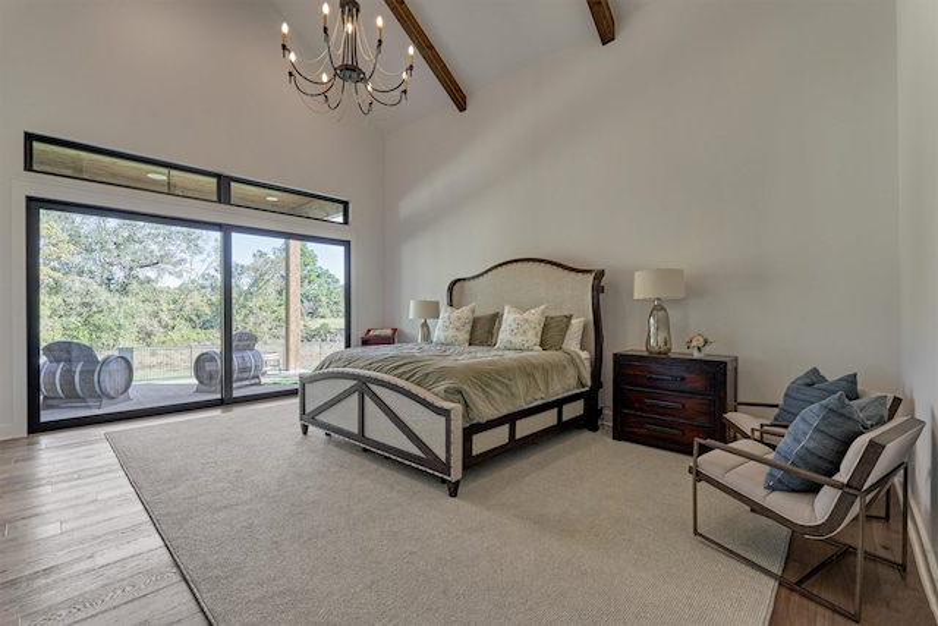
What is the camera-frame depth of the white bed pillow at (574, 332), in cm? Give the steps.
Edge pixels: (578, 317), (573, 350)
Physical span across the view ≈ 35.1 cm
Apparent span = √((578 - 573)² + (350 - 317)²) = 33 px
Focal length ≈ 420 px
Depth = focal length · physical span / apparent span = 420 · 35.1 / 33 = 446.7 cm
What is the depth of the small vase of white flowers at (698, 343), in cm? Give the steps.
Edge pixels: (685, 341), (712, 341)
Physical span across the view ≈ 23.2 cm
Apparent span = 712 - 685 = 27 px
Depth = focal length · physical span / apparent span = 420 · 23.2 / 27 = 360.9 cm
